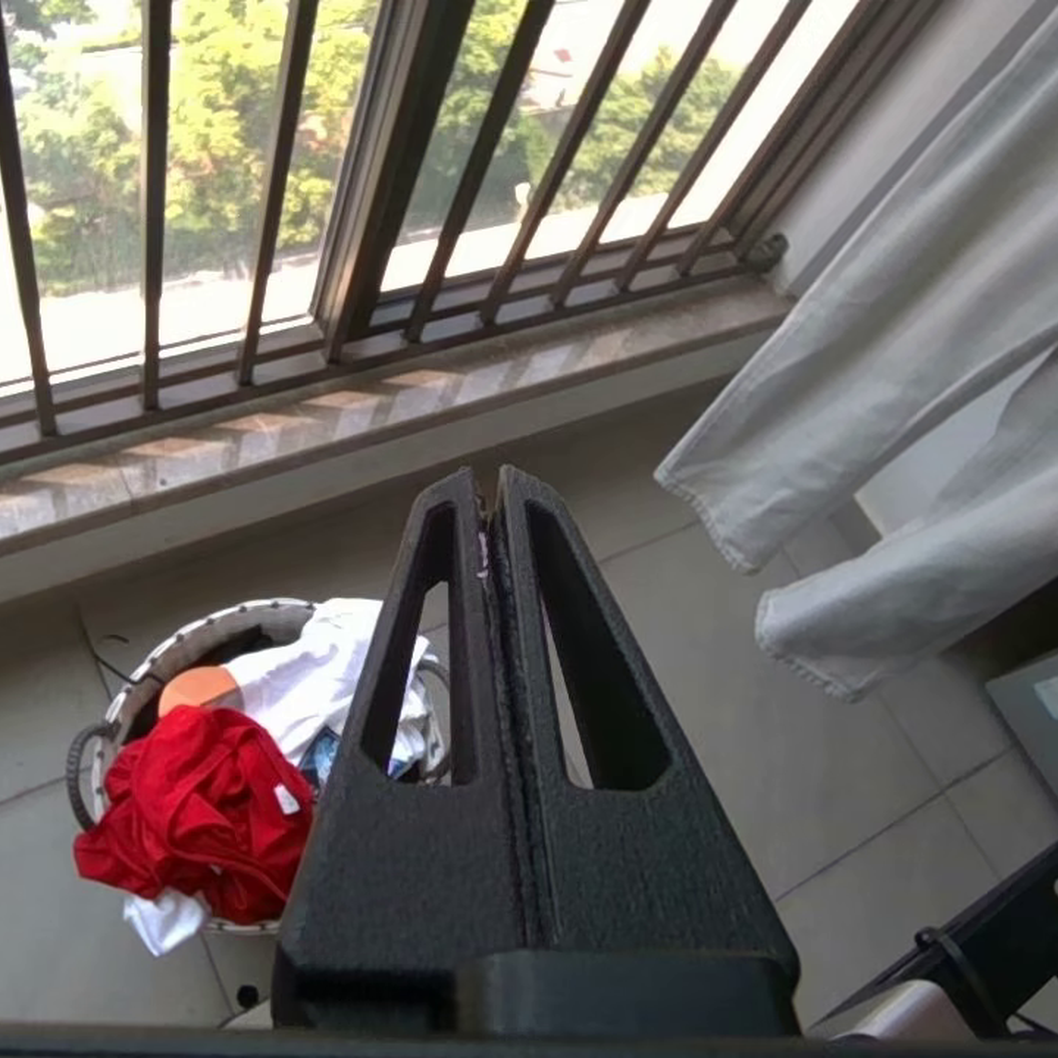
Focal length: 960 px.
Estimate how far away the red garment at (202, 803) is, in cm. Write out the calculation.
Physical size ≈ 18.5 cm
Edges: (175, 887), (234, 710)
Size in pixels = sqrt((234 - 175)^2 + (887 - 710)^2) = 187 px
Distance from the camera = focal length * physical size / size in pixels = 960 * 18.5 / 187 = 95.0 cm
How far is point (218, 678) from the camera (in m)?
1.091
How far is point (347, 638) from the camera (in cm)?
112.5
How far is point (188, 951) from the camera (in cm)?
129.9
